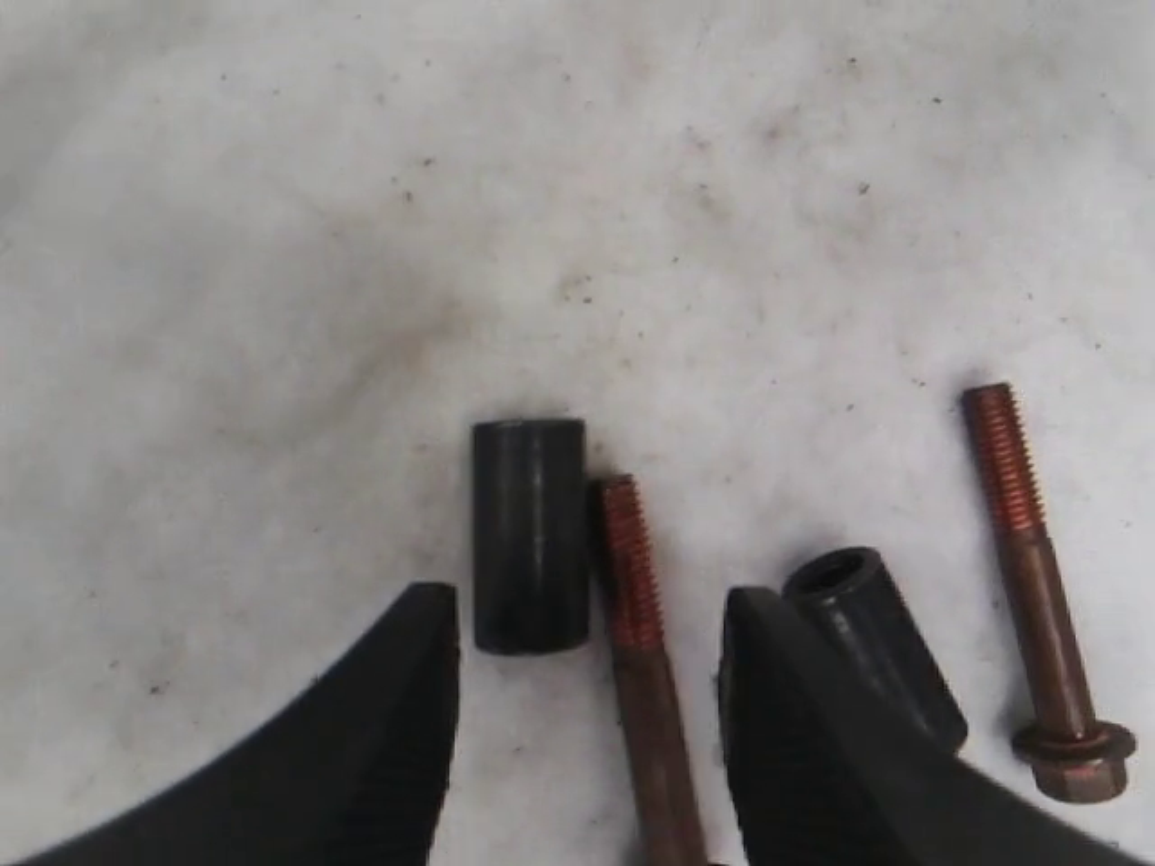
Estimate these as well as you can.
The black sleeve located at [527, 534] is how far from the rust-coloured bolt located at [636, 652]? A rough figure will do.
1 inch
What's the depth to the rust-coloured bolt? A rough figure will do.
5 inches
